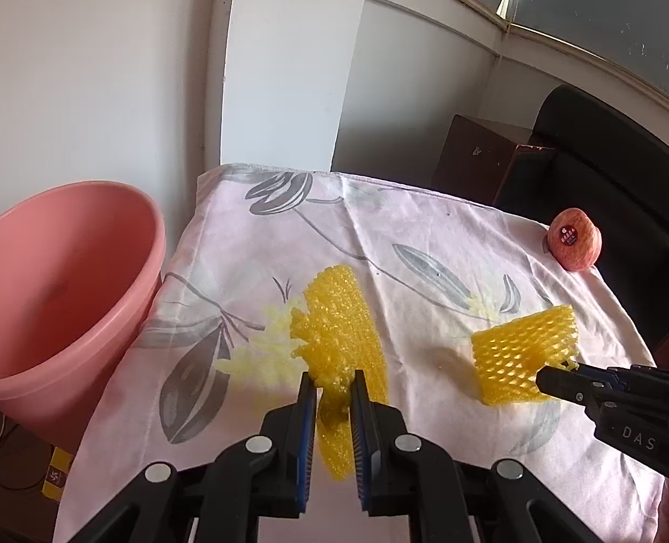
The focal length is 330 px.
Given the surface at (401, 166) and the surface at (570, 254), return the one farther from the camera. Answer: the surface at (401, 166)
From where this photo was taken, how far away is the surface at (472, 311)? Answer in millimetres. No need to be exact. Write numbers in words. Answer: two hundred fifty-nine millimetres
How far from the camera would you say the surface at (275, 325) is? Answer in millimetres. No need to be exact. Write numbers in words. Answer: two hundred ten millimetres
How much distance lies between the surface at (529, 336) and the surface at (570, 254), point to point? Answer in millimetres. No need to be exact. Write numbers in words. Answer: two hundred twenty-four millimetres
What's the as-the-crow-flies distance from the surface at (401, 166) to the surface at (186, 151)? Answer in millimetres. No need to be exact. Write numbers in words. Answer: nine hundred twenty-two millimetres
What's the spatial distance between the surface at (275, 325) and the surface at (605, 298)? Answer in millimetres. No need to be exact. Write numbers in words. Answer: four hundred three millimetres
